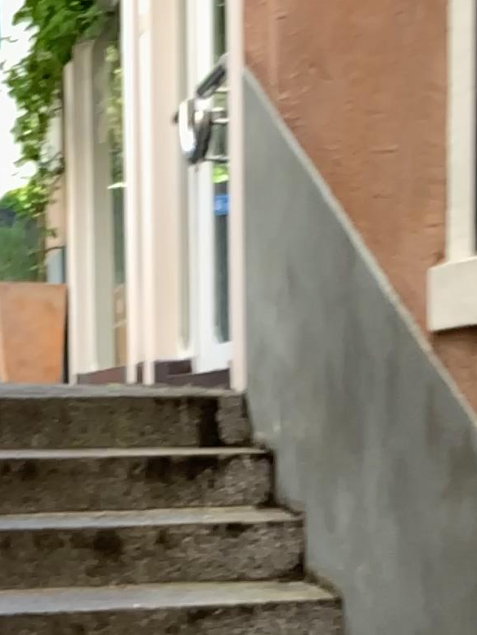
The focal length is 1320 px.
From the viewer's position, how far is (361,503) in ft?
10.0

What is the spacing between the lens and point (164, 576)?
3228 millimetres

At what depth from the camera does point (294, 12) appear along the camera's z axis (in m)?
3.65

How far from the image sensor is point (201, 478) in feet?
12.3

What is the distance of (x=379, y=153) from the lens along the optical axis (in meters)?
2.97

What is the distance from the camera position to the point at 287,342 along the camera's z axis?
366 cm

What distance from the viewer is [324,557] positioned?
10.8 ft

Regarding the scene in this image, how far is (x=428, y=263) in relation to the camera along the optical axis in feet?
8.62
